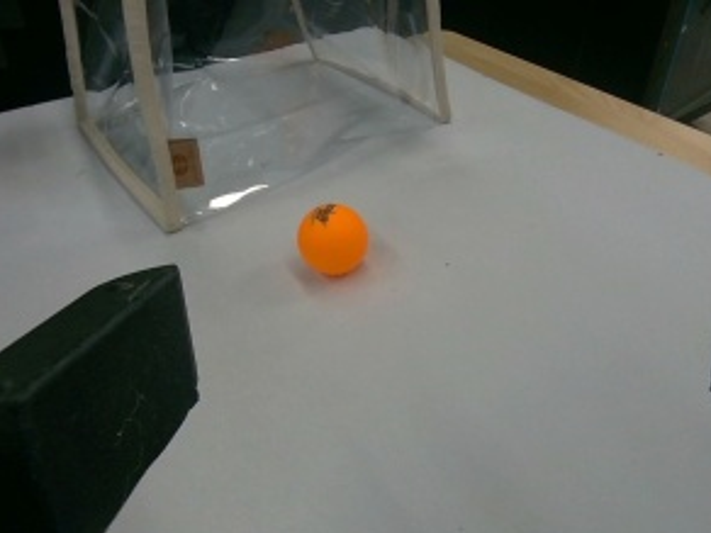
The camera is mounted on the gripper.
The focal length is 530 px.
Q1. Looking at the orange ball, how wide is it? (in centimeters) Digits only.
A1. 3.7

